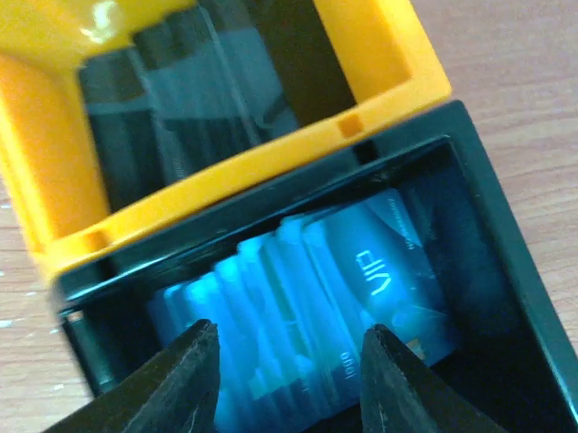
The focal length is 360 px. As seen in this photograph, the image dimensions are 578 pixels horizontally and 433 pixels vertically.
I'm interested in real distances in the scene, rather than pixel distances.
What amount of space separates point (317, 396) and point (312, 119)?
13.2 centimetres

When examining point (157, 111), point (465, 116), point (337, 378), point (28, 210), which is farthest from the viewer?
point (157, 111)

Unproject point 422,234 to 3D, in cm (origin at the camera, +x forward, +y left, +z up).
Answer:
(16.6, -6.2, -0.8)

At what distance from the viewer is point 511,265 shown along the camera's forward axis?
116mm

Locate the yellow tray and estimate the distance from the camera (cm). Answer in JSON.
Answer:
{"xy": [51, 153], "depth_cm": 15.7}

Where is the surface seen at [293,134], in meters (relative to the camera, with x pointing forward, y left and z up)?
(0.121, -0.001, 0.028)

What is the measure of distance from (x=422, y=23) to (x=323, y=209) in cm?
12.3

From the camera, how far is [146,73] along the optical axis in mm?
184

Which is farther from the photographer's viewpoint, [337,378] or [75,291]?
[337,378]

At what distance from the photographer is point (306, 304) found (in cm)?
16.0

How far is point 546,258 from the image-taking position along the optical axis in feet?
0.612

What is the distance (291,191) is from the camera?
11.9 centimetres

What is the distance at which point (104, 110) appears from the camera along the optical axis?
0.184 meters

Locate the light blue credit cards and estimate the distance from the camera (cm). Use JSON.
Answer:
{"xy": [308, 290], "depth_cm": 16.0}

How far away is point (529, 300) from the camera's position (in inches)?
4.54

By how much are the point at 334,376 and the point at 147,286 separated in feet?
0.310

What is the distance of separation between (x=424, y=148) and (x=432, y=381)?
84 mm

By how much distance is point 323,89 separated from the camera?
0.183 meters

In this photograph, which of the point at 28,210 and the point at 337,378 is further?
the point at 337,378
